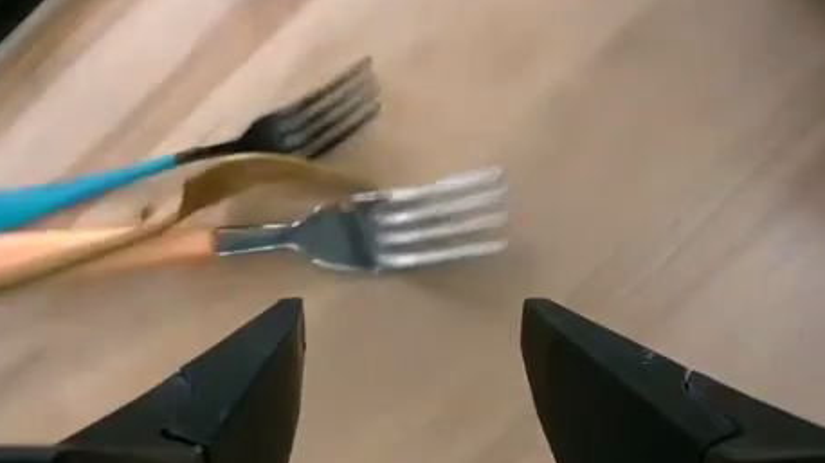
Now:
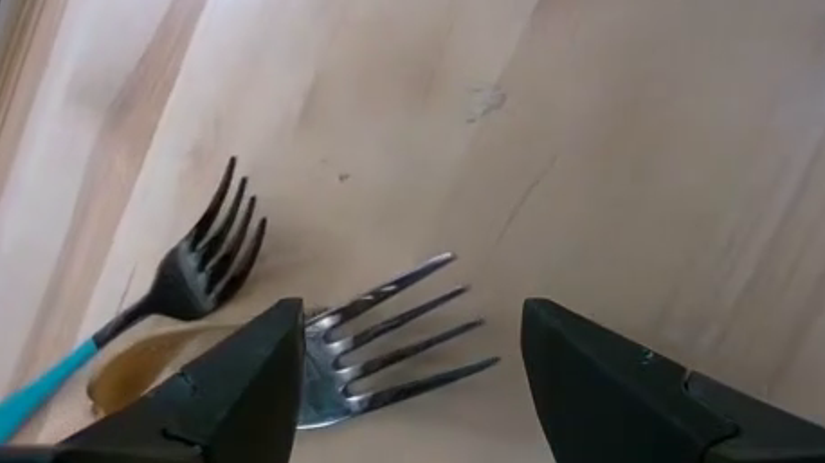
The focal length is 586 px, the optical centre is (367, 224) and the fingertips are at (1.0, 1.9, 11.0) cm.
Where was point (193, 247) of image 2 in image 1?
[293, 115]
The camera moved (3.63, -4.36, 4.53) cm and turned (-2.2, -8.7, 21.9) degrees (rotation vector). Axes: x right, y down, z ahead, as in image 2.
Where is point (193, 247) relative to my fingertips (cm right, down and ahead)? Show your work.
In image 1: (293, 115)
Lens distortion: small
With the camera's turn undone = (293, 115) rotated by (2.2, 8.7, -21.9) degrees = (341, 112)
Shift in x = 341 - 193 = 148 px
Pixels from centre = 341 - 367 = -26 px
Depth = (focal length * move right - pixels from centre * move ahead) / shift = (586 * 3.63 - (-26) * 4.53) / 148 = (2127.18 - (-117.78)) / 148 = 2244.96 / 148 = 15.2 cm
Right of the camera = (x - centre x) * depth / focal length = (193 - 367) * 15.2 / 586 = -4.5 cm
Down from the camera = (y - centre y) * depth / focal length = (247 - 224) * 15.2 / 586 = 0.6 cm
From the fingertips = (right, down, depth) - fingertips = (-4.5, 0.6, 15.2) - (1.0, 1.9, 11.0) = (-5.5, -1.3, 4.2) cm
Between the fingers? no
